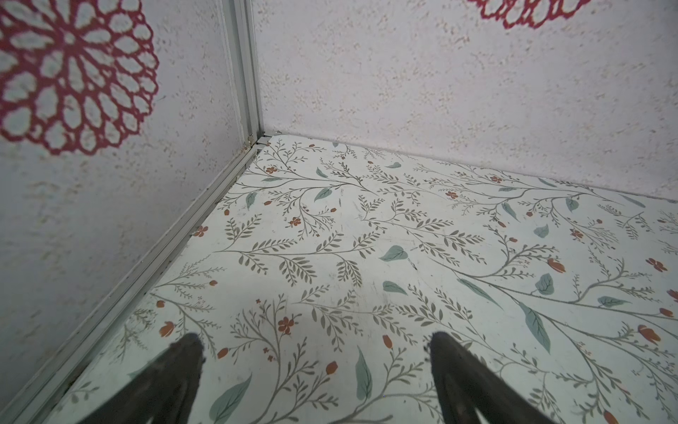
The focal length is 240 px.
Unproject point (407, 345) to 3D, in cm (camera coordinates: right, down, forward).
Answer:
(7.2, 10.4, 19.4)

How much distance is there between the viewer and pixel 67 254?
219 mm

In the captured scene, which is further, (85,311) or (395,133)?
(395,133)

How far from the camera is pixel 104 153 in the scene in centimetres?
23.4

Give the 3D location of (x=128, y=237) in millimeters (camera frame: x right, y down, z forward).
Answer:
(-221, 30, 276)

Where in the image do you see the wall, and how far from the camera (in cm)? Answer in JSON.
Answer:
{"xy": [110, 220], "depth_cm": 25.3}

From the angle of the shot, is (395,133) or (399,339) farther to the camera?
(395,133)

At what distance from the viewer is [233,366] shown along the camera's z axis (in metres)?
0.179

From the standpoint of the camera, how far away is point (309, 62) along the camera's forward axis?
39.4 cm

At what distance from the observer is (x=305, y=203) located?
30.9cm

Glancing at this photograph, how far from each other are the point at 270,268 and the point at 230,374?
8.8 cm

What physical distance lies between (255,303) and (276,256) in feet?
0.165

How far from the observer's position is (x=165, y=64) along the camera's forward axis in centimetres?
28.1

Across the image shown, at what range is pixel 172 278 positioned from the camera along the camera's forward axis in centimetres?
22.7

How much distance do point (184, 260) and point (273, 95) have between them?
32.3cm

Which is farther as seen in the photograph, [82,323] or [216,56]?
[216,56]

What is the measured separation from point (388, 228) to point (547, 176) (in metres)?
0.335

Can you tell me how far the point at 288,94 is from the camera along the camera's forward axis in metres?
0.435
